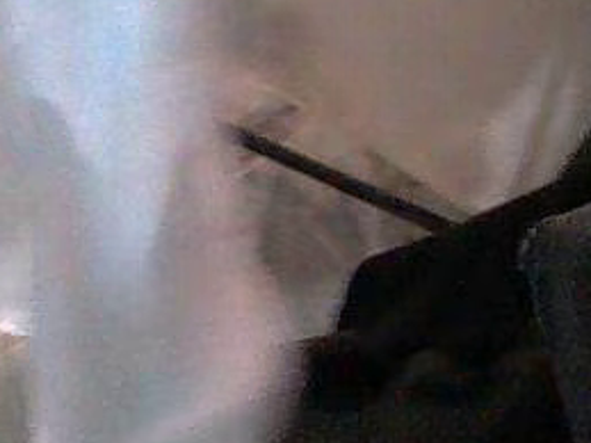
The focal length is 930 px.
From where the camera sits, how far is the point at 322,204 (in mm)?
873

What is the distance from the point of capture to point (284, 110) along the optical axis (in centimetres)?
89.6

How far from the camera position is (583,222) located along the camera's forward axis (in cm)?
10.0

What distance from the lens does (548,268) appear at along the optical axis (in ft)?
0.34
